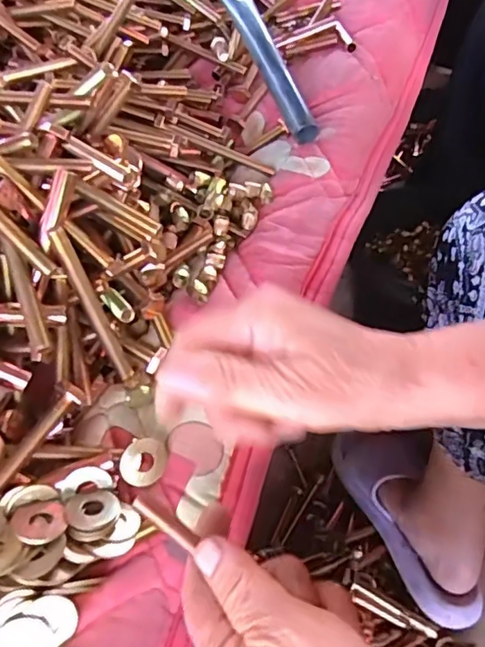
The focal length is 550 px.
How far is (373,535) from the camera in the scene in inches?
26.08

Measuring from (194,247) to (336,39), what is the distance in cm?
32.1

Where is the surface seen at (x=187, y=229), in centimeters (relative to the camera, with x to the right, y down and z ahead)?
(-3.9, -7.1, 39.8)

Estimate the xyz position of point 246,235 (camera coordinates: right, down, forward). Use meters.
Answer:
(0.004, -0.069, 0.411)

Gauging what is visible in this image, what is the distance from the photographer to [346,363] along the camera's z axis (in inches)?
9.05

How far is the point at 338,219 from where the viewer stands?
40.9 centimetres

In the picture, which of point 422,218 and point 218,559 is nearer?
point 218,559

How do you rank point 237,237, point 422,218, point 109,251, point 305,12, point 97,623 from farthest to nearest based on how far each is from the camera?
point 422,218
point 305,12
point 237,237
point 109,251
point 97,623

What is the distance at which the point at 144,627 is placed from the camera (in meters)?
0.273

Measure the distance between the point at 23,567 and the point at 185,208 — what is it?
0.829 feet

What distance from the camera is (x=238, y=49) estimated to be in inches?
20.75

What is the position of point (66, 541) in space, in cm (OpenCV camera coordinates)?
(-7.9, 9.8, 27.1)

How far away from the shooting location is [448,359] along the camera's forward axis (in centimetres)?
24.1

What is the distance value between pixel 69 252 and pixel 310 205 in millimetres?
190

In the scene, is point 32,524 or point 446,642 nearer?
point 32,524

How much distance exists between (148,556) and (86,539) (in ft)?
0.109

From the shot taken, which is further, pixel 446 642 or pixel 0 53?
pixel 446 642

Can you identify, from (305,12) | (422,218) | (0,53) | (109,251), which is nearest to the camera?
(109,251)

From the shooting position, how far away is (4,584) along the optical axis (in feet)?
0.853

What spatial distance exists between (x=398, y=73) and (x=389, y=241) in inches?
13.64

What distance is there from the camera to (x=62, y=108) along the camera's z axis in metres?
0.362

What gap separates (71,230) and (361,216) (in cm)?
21.7

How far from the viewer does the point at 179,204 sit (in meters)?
0.411
